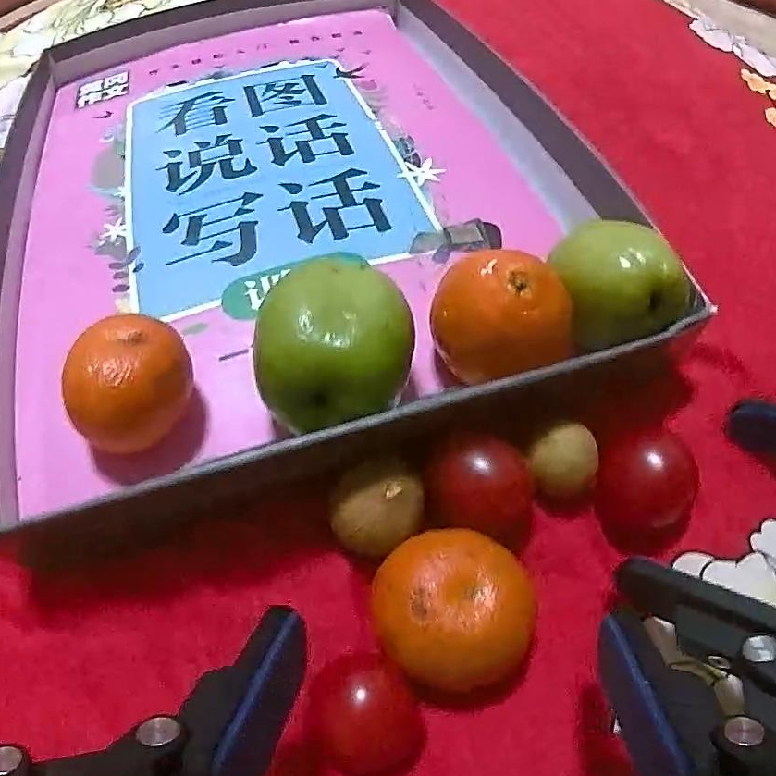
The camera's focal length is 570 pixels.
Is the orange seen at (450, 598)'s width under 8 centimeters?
Yes.

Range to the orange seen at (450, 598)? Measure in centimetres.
About 13.2 centimeters.

